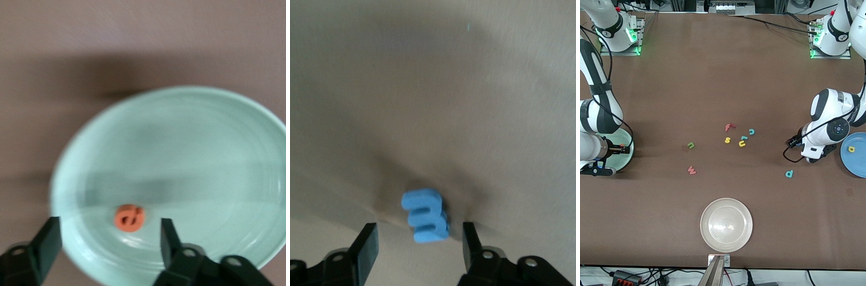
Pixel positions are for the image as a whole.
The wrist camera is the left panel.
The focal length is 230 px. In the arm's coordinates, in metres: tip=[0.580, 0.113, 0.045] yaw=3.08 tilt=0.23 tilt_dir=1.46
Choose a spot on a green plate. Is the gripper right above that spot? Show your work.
Green plate: at (221, 137)
Where the gripper would land: (114, 196)
Gap right in the image ≈ 0.085 m
Gap up in the image ≈ 0.054 m
Image right, in the arm's axes = (cos(yaw), sin(yaw)) = (cos(3.08), sin(3.08)) = (-0.998, 0.062)
Image up, in the arm's axes = (-sin(yaw), cos(yaw)) = (-0.062, -0.998)
Move = gap right * image right + gap up * image up = 0.085 * (-0.998, 0.062) + 0.054 * (-0.062, -0.998) = (-0.088, -0.049) m
New position = tip + move = (0.580, 0.113) + (-0.088, -0.049) = (0.492, 0.064) m
Distance to move = sqrt((-0.088)^2 + (-0.049)^2) = 0.101 m
Lined up (within 0.02 m)? 0.101 >= 0.02, so no
